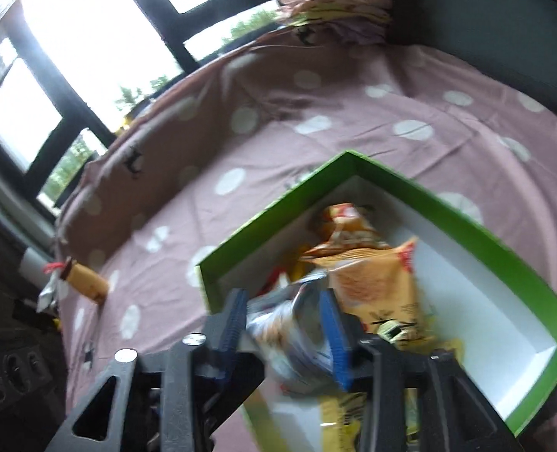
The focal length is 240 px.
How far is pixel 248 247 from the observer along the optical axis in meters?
0.248

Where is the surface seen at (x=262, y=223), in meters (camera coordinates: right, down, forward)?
(-0.016, -0.003, 0.241)

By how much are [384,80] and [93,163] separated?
854mm

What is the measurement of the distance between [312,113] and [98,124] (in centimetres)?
115.0

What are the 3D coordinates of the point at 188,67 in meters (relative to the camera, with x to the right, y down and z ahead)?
(-0.473, -0.827, 0.976)

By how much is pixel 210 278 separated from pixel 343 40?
26.81 inches

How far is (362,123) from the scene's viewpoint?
39.2 cm

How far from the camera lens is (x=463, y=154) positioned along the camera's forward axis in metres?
0.251

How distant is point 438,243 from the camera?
184 millimetres

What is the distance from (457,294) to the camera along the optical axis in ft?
0.519

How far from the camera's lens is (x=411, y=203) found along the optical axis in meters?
0.191

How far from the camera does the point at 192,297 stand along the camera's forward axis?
318 millimetres

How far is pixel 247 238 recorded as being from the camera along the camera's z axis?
0.797 feet

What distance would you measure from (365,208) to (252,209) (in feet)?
0.578

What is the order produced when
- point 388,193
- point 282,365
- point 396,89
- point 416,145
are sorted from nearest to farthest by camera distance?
1. point 282,365
2. point 388,193
3. point 416,145
4. point 396,89

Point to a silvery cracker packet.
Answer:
(290,329)

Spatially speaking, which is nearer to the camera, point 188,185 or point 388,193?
point 388,193

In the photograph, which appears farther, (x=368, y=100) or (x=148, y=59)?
(x=148, y=59)
